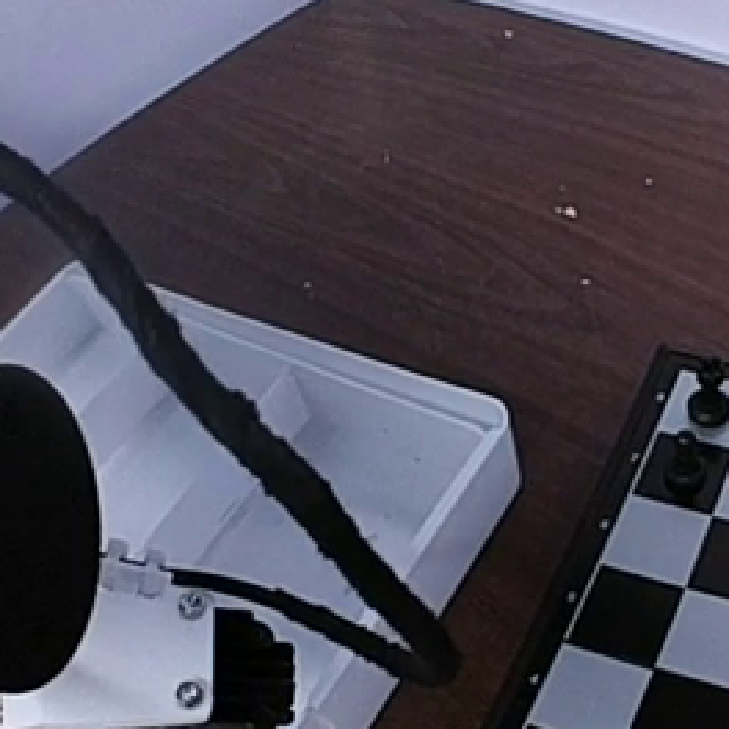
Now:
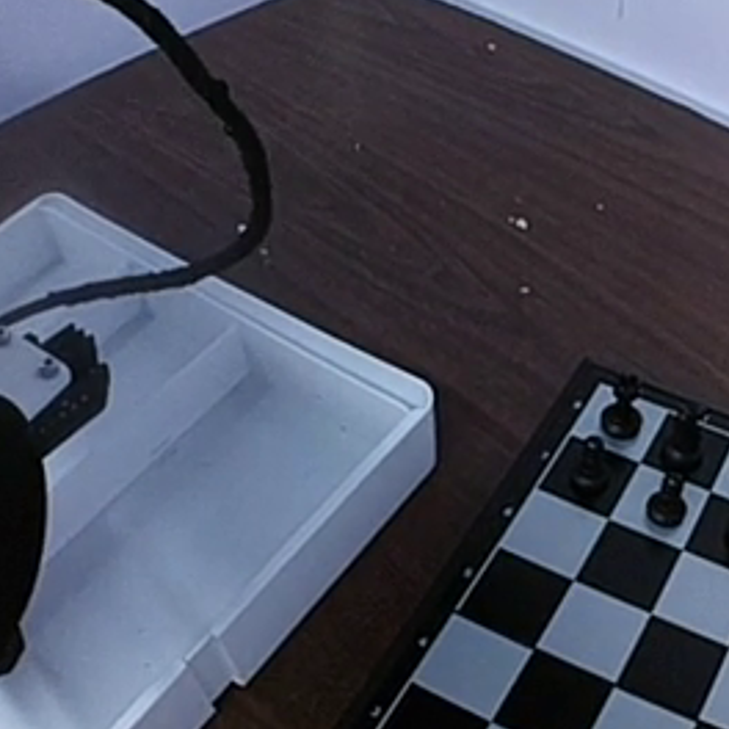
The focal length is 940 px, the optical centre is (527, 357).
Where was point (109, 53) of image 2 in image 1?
[117, 108]
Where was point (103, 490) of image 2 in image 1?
[176, 564]
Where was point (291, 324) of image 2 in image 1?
[345, 360]
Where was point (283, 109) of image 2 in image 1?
[303, 134]
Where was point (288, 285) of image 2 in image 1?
[337, 317]
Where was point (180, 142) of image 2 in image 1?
[204, 185]
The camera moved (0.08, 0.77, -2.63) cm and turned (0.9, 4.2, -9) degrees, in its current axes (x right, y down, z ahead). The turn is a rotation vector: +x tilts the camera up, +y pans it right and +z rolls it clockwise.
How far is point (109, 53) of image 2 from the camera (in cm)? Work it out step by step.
In image 1: (117, 108)
Lens distortion: too large to triangulate
Estimated depth ≈ 66.7 cm
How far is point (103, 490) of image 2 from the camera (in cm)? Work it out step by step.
In image 1: (176, 564)
Lens distortion: too large to triangulate
Estimated depth ≈ 36.5 cm
